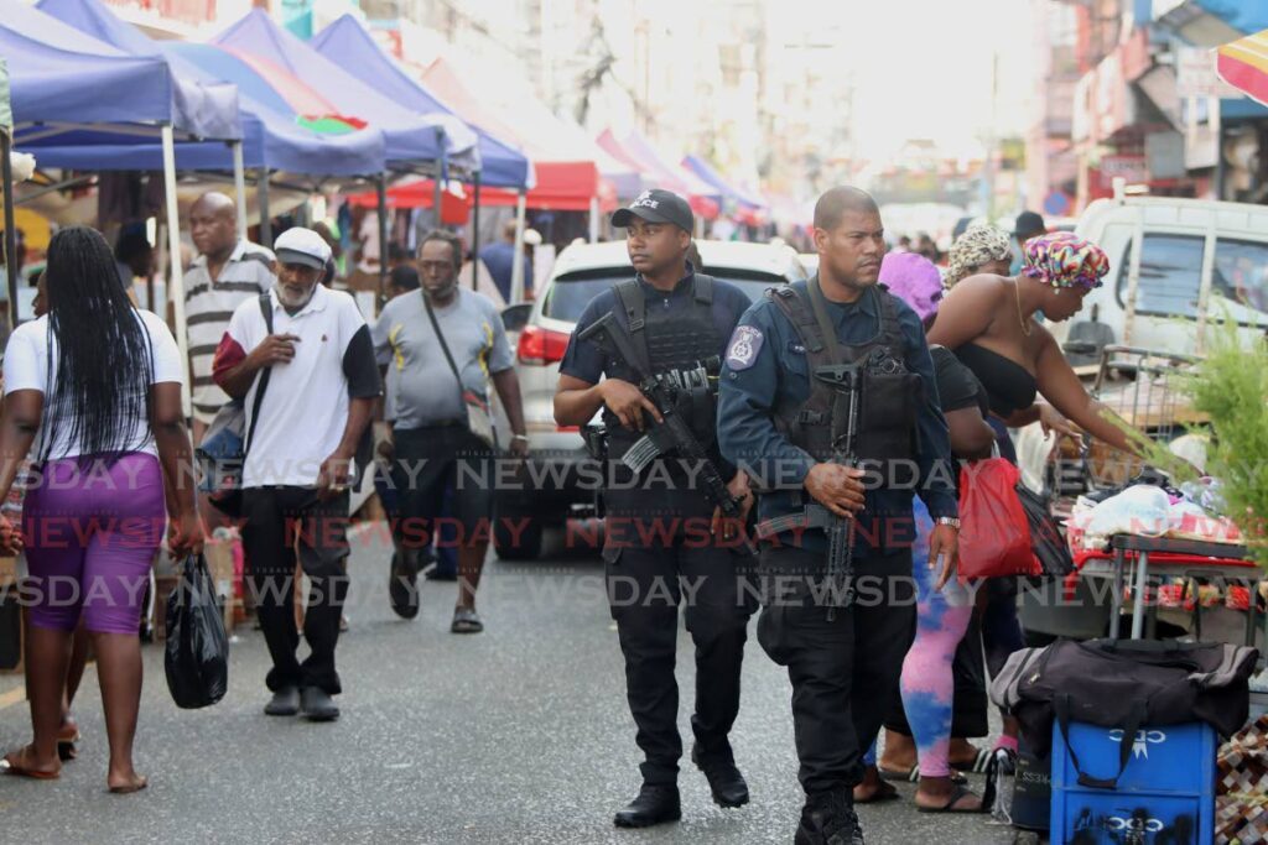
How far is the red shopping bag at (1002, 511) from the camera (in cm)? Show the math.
Edges: (998, 456), (998, 577)
Physical size ≈ 37.9 cm
Apparent size = 577 − 456 = 121 px
Focal length ≈ 3330 px
Distance = focal length × physical size ÷ apparent size = 3330 × 37.9 ÷ 121 = 1043.0 cm
